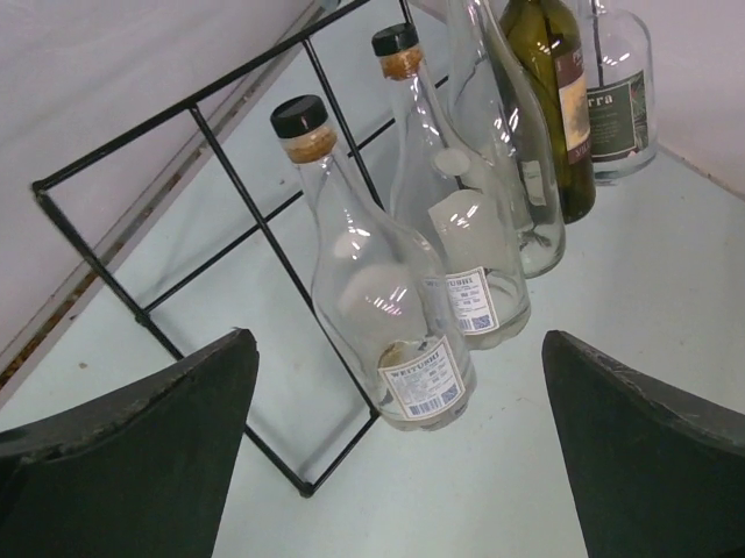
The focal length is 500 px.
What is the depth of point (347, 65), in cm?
56.1
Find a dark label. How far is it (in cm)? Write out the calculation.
Pixel: (616, 101)
Endpoints: (615, 83), (620, 159)
Size in the image = sqrt((620 - 615)^2 + (159 - 83)^2) = 76 px
True size: about 7.5 cm
Depth = focal length * true size / size in the image = 500 * 7.5 / 76 = 49.3 cm
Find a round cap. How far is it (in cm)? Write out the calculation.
Pixel: (298, 116)
Endpoints: (273, 126), (324, 106)
Size in the image = sqrt((324 - 273)^2 + (126 - 106)^2) = 55 px
True size: about 2.7 cm
Depth = focal length * true size / size in the image = 500 * 2.7 / 55 = 24.5 cm
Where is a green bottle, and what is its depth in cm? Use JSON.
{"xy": [548, 40], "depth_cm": 40.7}
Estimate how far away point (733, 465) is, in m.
0.063
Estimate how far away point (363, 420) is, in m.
0.424
